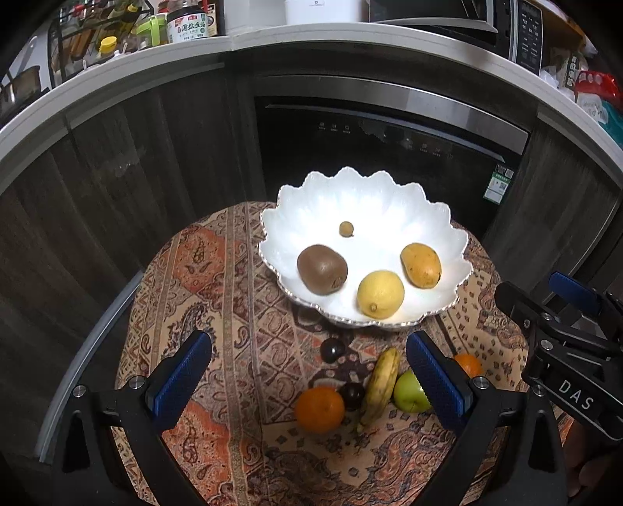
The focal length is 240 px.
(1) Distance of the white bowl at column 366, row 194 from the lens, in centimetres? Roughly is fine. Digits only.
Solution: 39
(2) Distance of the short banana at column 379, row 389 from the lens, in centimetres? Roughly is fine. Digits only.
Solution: 21
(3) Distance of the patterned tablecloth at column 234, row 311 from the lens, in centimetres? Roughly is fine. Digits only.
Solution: 29
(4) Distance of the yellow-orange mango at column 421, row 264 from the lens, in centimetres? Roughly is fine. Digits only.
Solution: 29
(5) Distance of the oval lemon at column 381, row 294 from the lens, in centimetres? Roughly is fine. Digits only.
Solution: 24
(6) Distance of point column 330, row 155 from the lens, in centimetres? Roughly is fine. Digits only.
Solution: 50
